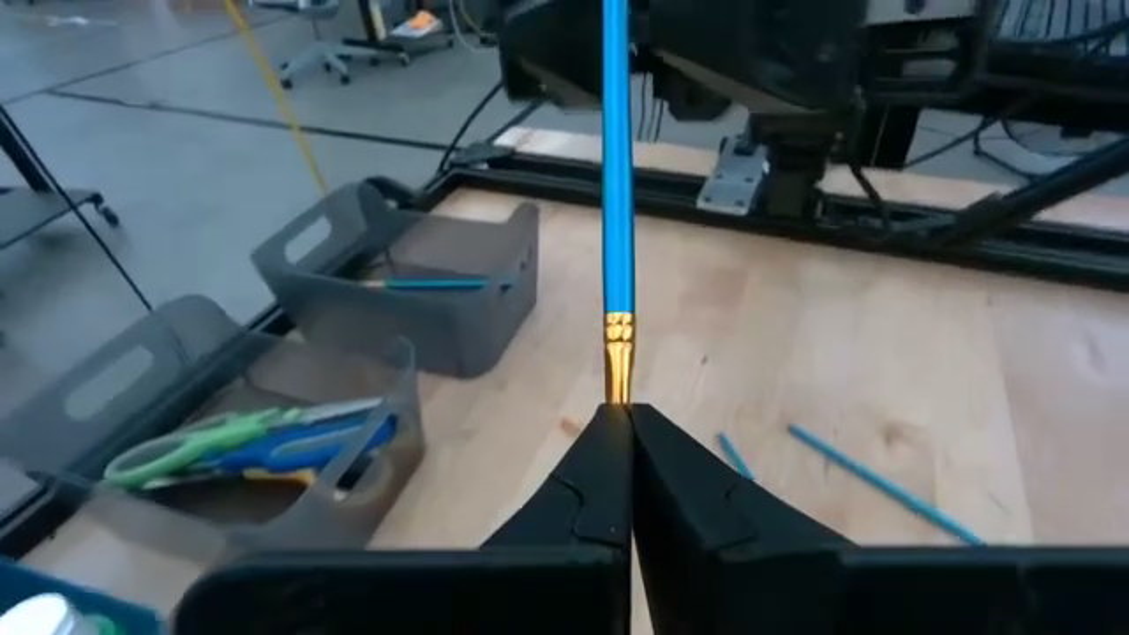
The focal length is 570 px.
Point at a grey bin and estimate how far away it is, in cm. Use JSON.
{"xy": [355, 239], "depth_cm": 52.4}
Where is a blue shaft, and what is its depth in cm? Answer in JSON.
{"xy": [618, 73], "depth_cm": 12.2}
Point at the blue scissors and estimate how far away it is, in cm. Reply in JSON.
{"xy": [272, 443], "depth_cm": 33.1}
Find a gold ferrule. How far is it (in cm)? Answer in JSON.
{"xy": [618, 320], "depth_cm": 10.8}
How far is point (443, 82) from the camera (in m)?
3.630
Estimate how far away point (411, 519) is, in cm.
33.9
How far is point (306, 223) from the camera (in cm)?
47.4
